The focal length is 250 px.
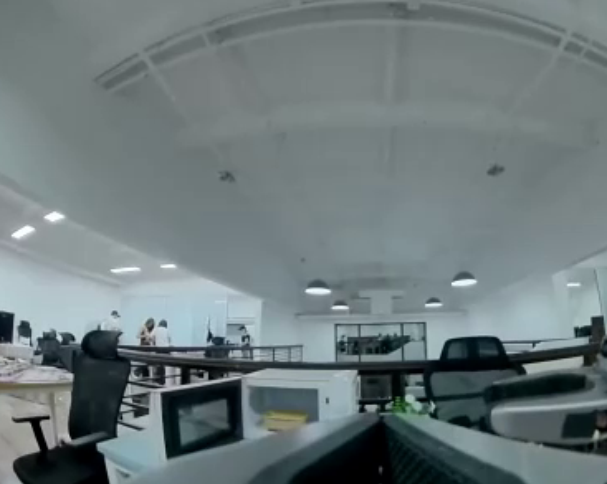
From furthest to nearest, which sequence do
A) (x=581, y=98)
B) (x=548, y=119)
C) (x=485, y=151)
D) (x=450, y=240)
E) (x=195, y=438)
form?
(x=450, y=240) > (x=485, y=151) > (x=548, y=119) > (x=581, y=98) > (x=195, y=438)

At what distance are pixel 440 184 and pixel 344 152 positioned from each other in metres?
1.58

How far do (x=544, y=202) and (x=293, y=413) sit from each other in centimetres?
451.1

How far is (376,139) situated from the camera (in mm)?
3078

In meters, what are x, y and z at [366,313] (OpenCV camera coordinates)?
(1.807, 2.106, 7.054)

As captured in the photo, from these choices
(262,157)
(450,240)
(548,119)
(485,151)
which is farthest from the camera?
(450,240)

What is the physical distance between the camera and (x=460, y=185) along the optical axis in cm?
342.0

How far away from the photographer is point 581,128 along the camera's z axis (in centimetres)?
180.4

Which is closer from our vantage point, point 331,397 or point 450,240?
point 331,397

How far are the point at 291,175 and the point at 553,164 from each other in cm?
391.3

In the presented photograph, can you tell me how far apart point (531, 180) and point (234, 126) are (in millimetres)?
4277

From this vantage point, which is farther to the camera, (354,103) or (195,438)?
(354,103)

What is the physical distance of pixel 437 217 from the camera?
4264 millimetres

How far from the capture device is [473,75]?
194.1 cm

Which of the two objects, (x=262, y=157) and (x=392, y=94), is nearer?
(x=392, y=94)

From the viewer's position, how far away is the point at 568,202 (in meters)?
2.34

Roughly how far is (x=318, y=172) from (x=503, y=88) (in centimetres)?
263.7

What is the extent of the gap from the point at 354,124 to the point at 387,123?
0.38 meters

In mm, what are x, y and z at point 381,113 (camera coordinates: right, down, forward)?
(784, -1479, 2644)

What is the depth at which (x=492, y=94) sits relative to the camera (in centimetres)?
204.0

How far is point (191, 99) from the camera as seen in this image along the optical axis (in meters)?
2.74

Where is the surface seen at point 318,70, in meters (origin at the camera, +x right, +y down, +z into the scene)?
(0.054, -1.693, 2.341)

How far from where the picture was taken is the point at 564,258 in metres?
2.43
